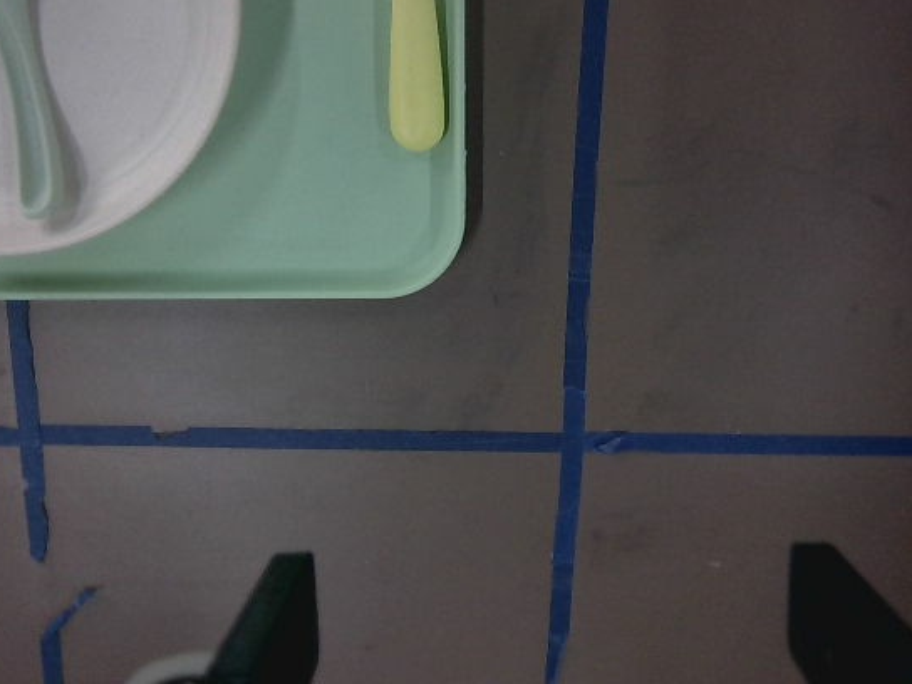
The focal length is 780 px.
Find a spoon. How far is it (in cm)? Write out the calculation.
Position in the image: (416, 93)
Edge pixels: (393, 15), (436, 15)
Apparent size = 436 − 393 = 43 px
Actual size ≈ 1.7 cm
Distance from the camera = focal length × actual size ÷ apparent size = 780 × 1.7 ÷ 43 = 30.8 cm
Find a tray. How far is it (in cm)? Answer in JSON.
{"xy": [302, 202], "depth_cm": 32.7}
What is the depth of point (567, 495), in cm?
36.0
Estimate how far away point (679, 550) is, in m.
0.368
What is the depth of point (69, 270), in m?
0.328
